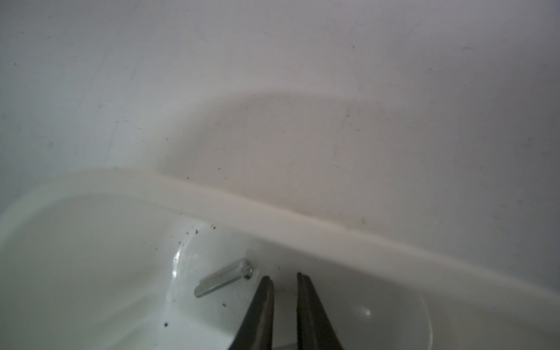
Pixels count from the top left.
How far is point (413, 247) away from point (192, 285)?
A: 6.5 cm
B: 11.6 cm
B
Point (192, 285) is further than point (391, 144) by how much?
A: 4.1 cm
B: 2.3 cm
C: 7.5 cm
B
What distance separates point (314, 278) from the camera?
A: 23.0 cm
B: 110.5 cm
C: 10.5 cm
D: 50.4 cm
C
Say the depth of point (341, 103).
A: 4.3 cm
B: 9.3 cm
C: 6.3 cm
B
